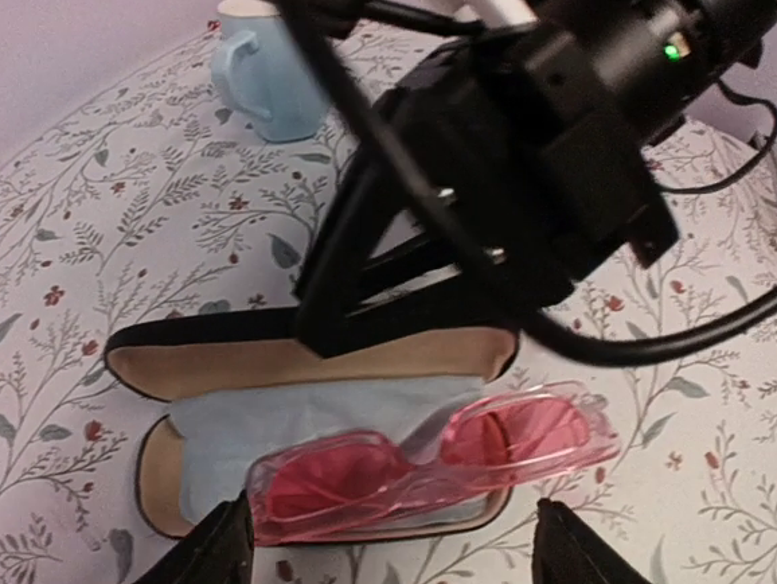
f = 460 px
In which direction and by how much should the end effector translate sideways to align with the blue cloth near 313,416 in m?
Answer:
0.033 to the left
How much more must the gripper move forward for its fingers to be level with the blue cloth near 313,416 in m? Number only.
Answer:
0.085
